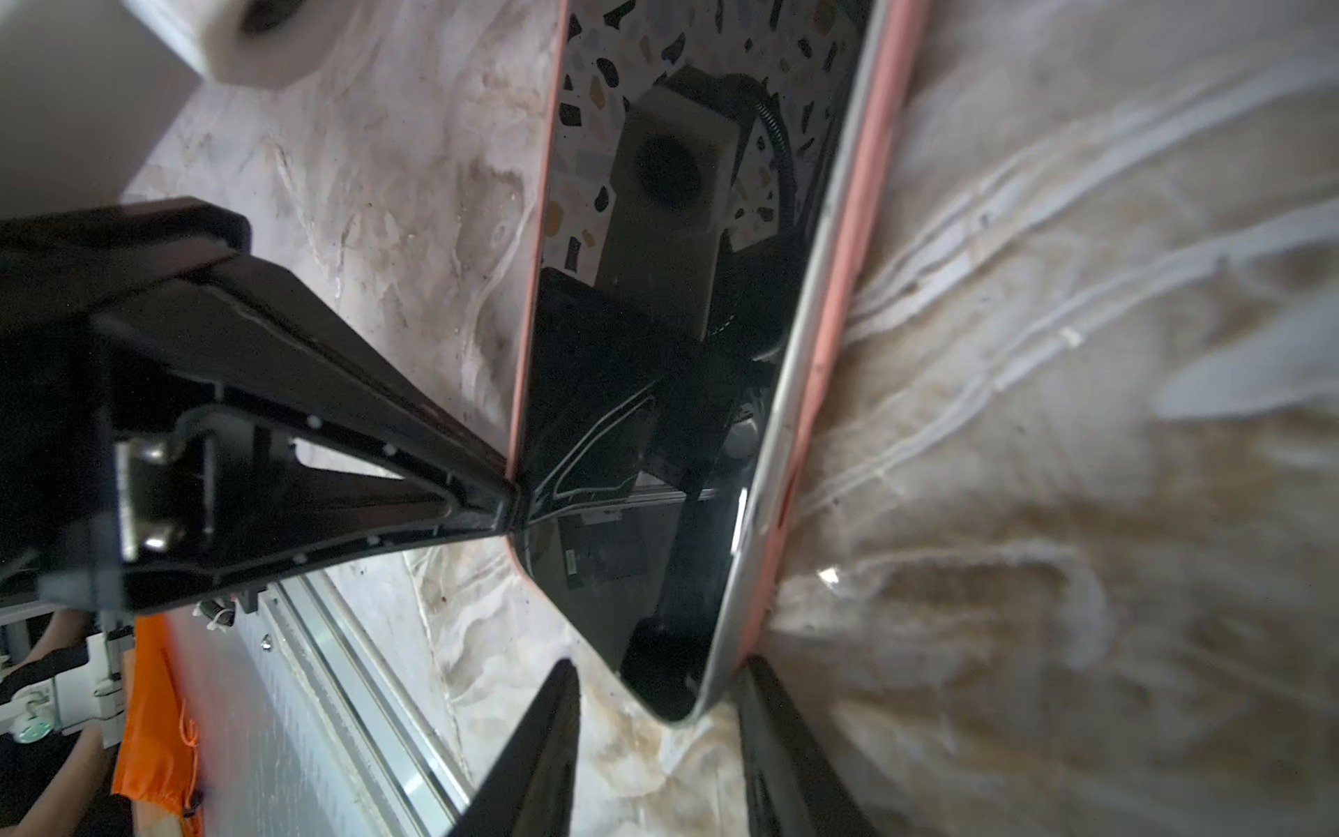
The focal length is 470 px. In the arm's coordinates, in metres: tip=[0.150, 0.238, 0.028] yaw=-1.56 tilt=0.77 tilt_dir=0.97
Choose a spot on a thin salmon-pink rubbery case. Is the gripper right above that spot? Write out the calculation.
Thin salmon-pink rubbery case: at (834, 326)
Spot straight below the gripper: (671, 671)
Error right in the picture ~ 0.032 m
Error up in the picture ~ 0.065 m
Picture right, in the arm's axes = (cos(yaw), sin(yaw)) = (cos(-1.56), sin(-1.56)) = (0.011, -1.000)
Picture up, in the arm's axes = (-sin(yaw), cos(yaw)) = (1.000, 0.011)
Move = error right * picture right + error up * picture up = 0.032 * (0.011, -1.000) + 0.065 * (1.000, 0.011) = (0.065, -0.031) m
Target = tip + move = (0.150, 0.238) + (0.065, -0.031) = (0.215, 0.207) m
Length of the move = sqrt(0.065**2 + (-0.031)**2) = 0.072 m
Lined up (within 0.02 m)? 0.072 >= 0.02, so no
